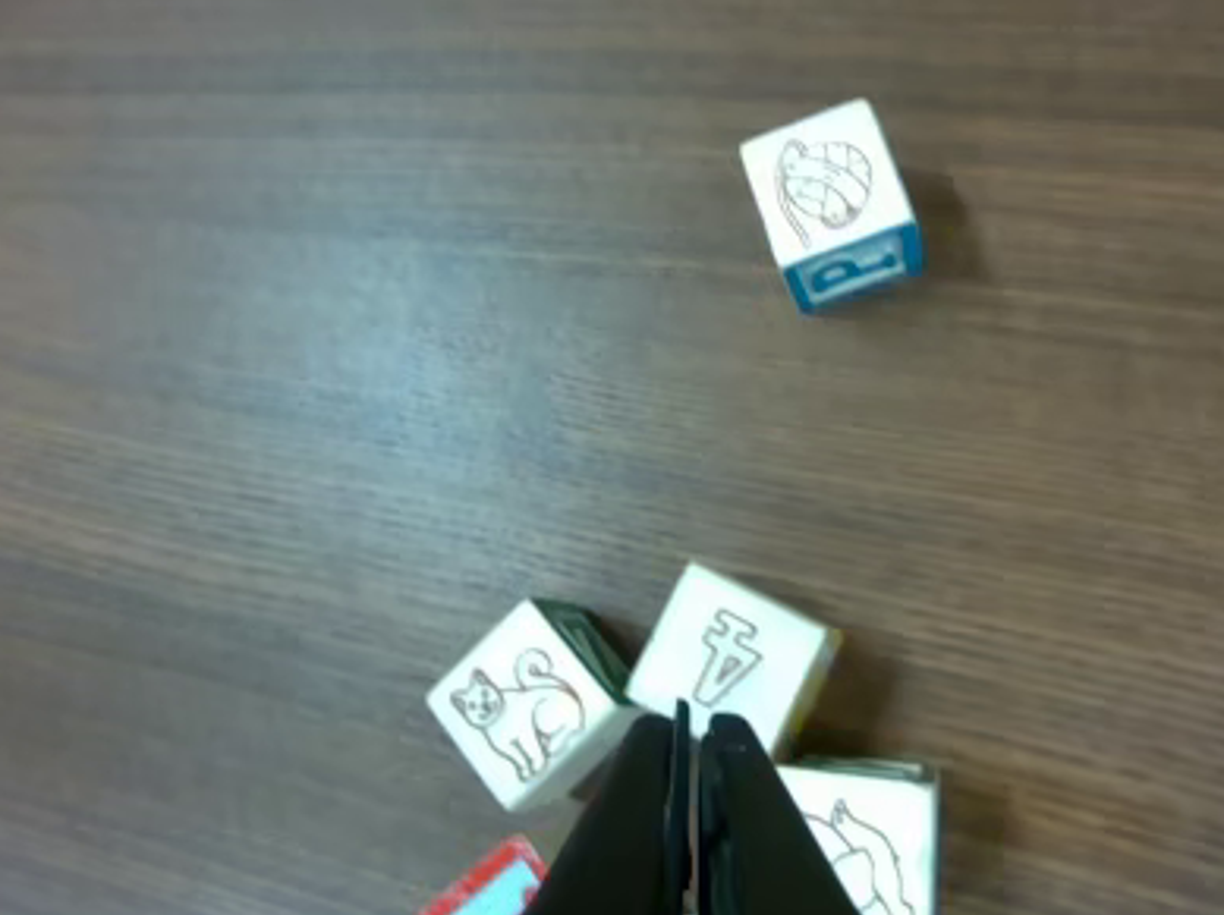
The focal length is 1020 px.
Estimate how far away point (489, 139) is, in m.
0.271
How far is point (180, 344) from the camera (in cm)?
28.0
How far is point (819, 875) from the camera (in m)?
0.064
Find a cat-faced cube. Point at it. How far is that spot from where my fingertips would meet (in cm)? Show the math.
Where the fingertips would meet: at (689, 762), depth ~ 9.5 cm
Cat-faced cube: at (741, 655), depth ~ 19.3 cm
Ahead = object depth - fingertip depth = 19.3 - 9.5 = 9.8 cm
Right of the fingertips ~ 0.9 cm
Down from the fingertips ~ 1.6 cm
Straight-line distance = sqrt(ahead**2 + right**2 + down**2) = sqrt(9.8**2 + 0.9**2 + 1.6**2) = 10.0 cm
